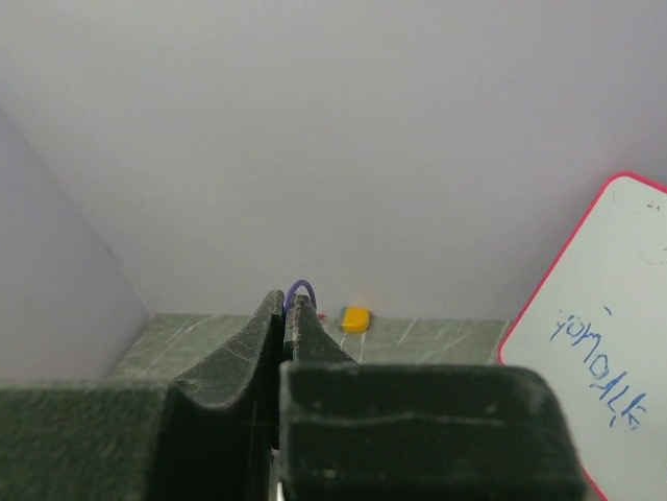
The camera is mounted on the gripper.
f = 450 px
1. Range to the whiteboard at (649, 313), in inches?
19.0 in
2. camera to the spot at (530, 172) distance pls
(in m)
0.587 m
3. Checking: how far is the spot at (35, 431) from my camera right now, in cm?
3.0 cm
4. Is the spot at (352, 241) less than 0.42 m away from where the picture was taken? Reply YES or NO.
NO
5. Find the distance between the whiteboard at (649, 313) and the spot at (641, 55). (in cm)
26.3 cm
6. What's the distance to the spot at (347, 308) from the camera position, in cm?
85.2 cm
